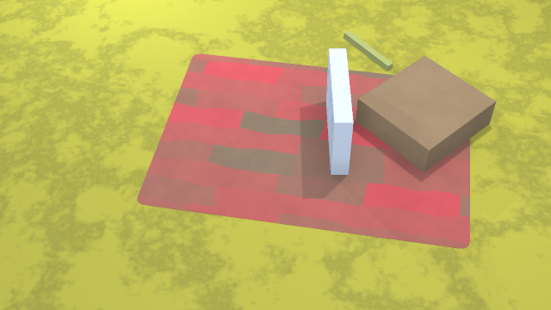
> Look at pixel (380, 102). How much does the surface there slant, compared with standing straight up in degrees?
90
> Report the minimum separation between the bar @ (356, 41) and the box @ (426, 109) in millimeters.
48
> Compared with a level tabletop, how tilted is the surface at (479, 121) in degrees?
90
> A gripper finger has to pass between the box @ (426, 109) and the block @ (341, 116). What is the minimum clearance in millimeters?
19
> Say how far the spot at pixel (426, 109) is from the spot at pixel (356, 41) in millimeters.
232
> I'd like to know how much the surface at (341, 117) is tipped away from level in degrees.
0
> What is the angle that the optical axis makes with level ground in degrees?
48
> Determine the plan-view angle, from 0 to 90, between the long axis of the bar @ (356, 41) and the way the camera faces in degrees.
36
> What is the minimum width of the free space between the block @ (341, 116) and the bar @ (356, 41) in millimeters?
110
